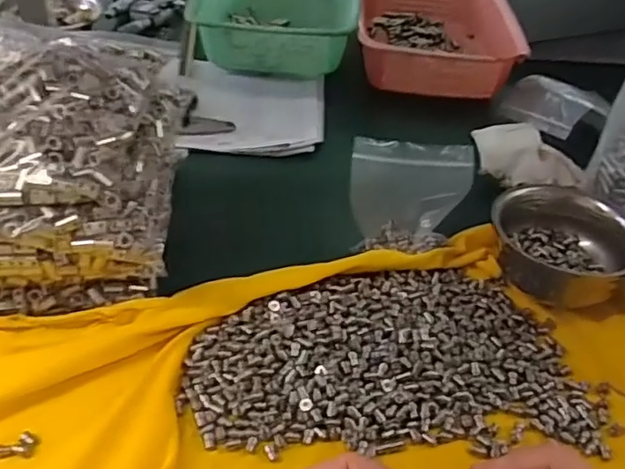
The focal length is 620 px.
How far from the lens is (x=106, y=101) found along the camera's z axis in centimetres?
46.9

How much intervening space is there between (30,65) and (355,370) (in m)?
0.339

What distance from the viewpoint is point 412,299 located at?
49.1cm

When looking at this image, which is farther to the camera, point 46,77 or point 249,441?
point 46,77

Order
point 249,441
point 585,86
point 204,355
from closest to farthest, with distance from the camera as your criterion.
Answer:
point 249,441 → point 204,355 → point 585,86

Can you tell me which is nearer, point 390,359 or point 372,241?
point 390,359

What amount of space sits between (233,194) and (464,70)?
0.325m

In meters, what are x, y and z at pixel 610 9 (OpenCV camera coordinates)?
(0.486, -0.368, 0.985)

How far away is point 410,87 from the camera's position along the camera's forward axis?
0.773 metres

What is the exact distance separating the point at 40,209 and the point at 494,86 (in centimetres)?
56.6

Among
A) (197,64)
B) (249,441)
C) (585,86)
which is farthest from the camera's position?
(197,64)

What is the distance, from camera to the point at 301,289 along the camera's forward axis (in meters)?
0.498

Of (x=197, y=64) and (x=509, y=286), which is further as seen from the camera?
(x=197, y=64)

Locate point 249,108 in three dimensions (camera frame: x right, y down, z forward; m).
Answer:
(-0.075, -0.151, 0.746)

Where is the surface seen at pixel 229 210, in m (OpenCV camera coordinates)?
(-0.095, -0.028, 0.715)

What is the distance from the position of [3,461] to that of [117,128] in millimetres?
232

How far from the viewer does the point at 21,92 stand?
458mm

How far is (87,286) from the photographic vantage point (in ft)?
1.566

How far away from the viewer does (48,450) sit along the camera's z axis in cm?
39.7

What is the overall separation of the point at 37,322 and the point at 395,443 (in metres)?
0.274

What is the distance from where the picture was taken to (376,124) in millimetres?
866

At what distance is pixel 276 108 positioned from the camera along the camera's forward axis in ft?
2.459

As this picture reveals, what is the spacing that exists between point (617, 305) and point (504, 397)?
0.139 metres
